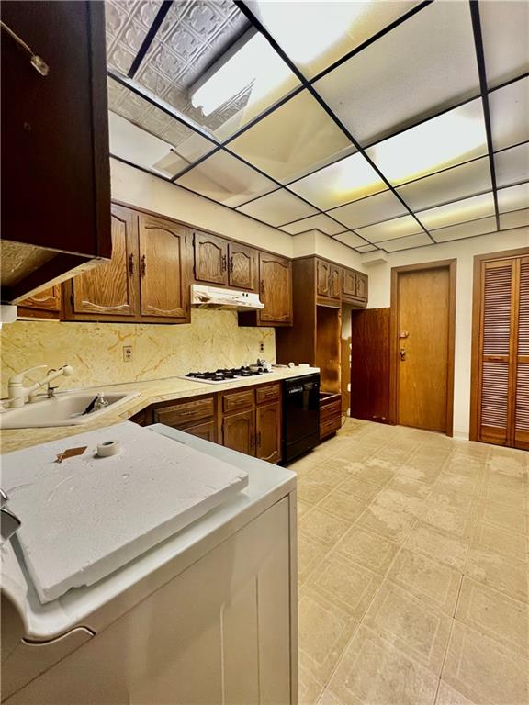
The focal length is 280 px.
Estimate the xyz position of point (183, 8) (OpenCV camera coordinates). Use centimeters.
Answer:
(-32, -135, 112)

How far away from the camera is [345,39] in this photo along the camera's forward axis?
1277 mm

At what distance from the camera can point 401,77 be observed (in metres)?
1.46

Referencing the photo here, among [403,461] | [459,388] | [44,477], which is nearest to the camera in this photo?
[44,477]

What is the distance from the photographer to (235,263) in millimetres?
2859

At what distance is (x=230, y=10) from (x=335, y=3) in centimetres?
42

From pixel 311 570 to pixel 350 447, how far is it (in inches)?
77.0

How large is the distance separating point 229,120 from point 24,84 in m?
1.57

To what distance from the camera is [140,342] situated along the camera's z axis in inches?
95.7

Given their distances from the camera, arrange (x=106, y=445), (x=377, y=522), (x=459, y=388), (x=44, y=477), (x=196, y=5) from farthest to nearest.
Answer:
(x=459, y=388)
(x=377, y=522)
(x=196, y=5)
(x=106, y=445)
(x=44, y=477)

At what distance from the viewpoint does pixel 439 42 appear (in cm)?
129

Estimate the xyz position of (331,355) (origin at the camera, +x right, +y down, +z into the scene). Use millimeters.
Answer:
(912, 44, 3895)

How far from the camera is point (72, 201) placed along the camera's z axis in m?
0.49

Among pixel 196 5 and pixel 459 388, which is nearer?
pixel 196 5

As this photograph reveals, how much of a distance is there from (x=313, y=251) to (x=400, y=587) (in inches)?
123

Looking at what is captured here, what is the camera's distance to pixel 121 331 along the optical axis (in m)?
2.31

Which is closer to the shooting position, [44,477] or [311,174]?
[44,477]

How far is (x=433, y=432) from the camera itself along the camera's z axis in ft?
13.0

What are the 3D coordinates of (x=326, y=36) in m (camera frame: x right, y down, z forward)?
(0.27, -1.40, 1.26)

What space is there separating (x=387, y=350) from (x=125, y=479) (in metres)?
4.23

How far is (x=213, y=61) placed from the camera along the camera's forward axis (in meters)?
1.33

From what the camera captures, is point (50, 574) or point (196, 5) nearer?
point (50, 574)

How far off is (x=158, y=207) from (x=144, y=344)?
3.72 ft
